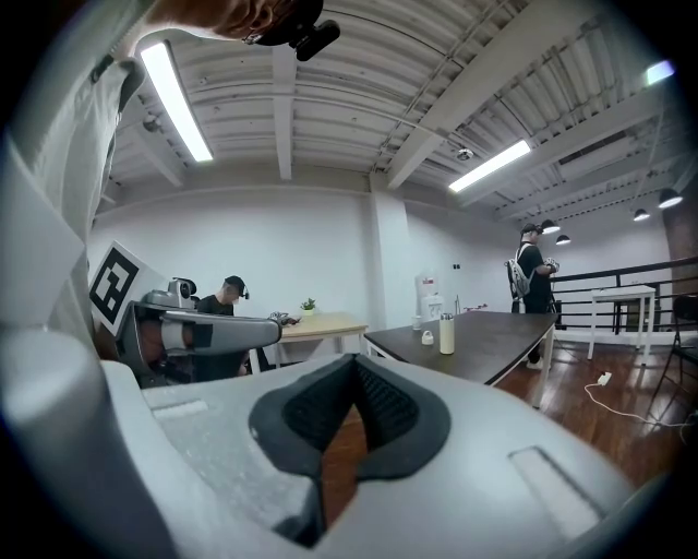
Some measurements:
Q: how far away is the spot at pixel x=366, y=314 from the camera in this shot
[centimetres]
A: 231.4
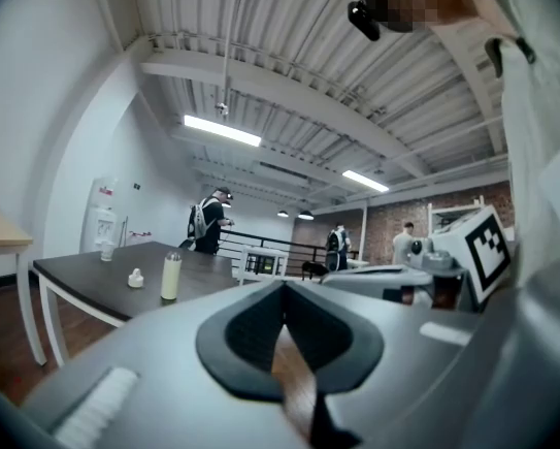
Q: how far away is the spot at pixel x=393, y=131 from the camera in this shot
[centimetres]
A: 186.0
